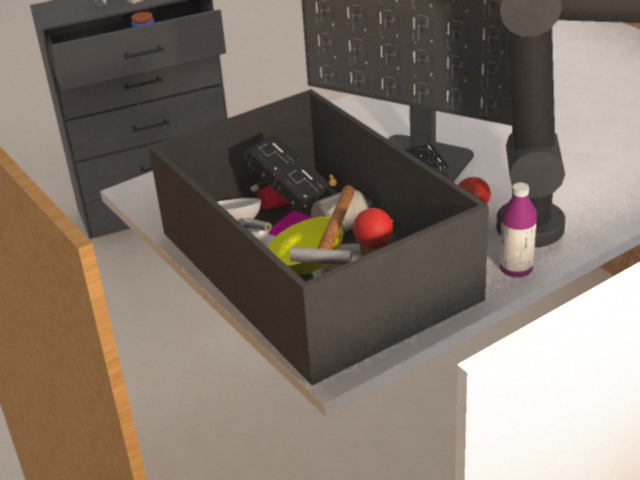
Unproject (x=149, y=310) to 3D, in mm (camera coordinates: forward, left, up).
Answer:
(3459, 569, -235)

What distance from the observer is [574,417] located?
1563 mm

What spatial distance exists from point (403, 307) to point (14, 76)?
364.2 cm

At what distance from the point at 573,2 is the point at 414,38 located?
1.570 feet

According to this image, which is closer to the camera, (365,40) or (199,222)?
(199,222)

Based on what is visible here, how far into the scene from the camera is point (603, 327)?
1492mm

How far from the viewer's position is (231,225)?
6.219ft

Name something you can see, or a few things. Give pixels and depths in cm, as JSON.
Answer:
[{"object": "bottle", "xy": [518, 233], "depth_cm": 200.1}, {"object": "monitor", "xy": [414, 61], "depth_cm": 230.2}]

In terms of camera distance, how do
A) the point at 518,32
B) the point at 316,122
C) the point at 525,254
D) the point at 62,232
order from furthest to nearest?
the point at 316,122 > the point at 525,254 > the point at 518,32 > the point at 62,232

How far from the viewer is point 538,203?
210.9 centimetres

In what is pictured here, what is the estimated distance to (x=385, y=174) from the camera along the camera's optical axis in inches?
84.17

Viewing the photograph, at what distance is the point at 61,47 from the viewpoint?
326.5cm

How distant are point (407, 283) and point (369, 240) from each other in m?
0.12

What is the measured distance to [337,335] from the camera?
5.969 ft

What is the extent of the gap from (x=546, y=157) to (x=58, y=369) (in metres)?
1.00

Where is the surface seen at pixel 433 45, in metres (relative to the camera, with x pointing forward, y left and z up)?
(2.256, -0.247, 0.423)

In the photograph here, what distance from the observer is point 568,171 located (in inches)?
93.38

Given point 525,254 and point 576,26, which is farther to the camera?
point 576,26
